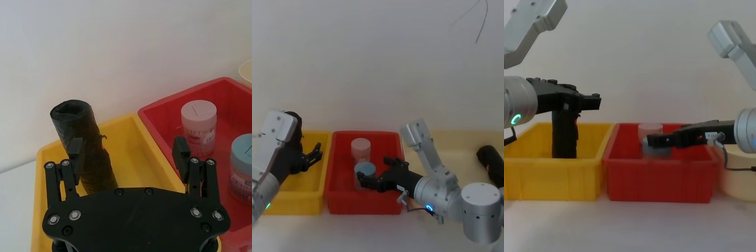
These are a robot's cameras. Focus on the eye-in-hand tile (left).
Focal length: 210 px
(1) Guess how far the spot at column 96, row 61 is from the lens.
Solution: Roughly 35.3 centimetres from the viewpoint.
(2) Guess how far the spot at column 169, row 70 is from the lens.
Solution: Roughly 41.4 centimetres from the viewpoint.
(3) Guess how far the spot at column 71, row 60 is from the lens.
Solution: Roughly 33.8 centimetres from the viewpoint.
(4) Guess how far the spot at column 21, row 129 is from the lens.
Solution: Roughly 38.4 centimetres from the viewpoint.
